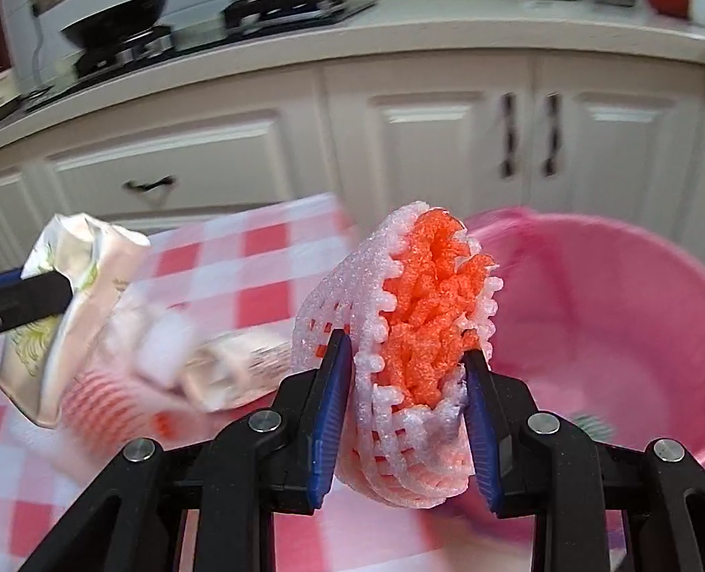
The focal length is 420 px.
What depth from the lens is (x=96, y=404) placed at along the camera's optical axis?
23.7 centimetres

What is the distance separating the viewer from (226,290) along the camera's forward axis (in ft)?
1.382

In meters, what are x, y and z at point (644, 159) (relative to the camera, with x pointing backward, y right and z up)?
(-0.509, 0.449, 0.187)

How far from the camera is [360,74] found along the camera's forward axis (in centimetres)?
51.9

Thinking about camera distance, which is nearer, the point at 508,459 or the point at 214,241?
the point at 508,459

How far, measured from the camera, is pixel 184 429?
0.860ft

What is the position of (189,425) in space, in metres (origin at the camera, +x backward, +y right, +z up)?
(-0.270, -0.116, -0.100)

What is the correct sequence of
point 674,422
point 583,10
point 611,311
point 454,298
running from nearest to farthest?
1. point 454,298
2. point 674,422
3. point 611,311
4. point 583,10

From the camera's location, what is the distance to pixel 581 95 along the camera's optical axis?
1.554 feet

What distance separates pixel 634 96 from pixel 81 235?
643 millimetres

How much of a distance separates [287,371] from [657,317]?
30.3 centimetres

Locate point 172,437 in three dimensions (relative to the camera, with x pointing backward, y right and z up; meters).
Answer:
(-0.246, -0.120, -0.101)

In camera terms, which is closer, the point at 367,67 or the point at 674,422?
the point at 674,422

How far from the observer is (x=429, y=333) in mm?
103

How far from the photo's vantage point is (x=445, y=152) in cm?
57.8

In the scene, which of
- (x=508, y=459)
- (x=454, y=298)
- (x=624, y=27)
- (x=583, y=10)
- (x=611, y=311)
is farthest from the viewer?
(x=583, y=10)

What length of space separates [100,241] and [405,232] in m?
0.123

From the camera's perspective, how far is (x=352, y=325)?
109mm

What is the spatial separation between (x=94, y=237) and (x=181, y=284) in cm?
30.5

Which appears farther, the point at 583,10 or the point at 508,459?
the point at 583,10

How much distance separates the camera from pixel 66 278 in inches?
5.71

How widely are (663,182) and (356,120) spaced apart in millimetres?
506

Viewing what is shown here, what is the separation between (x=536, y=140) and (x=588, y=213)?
0.167 m
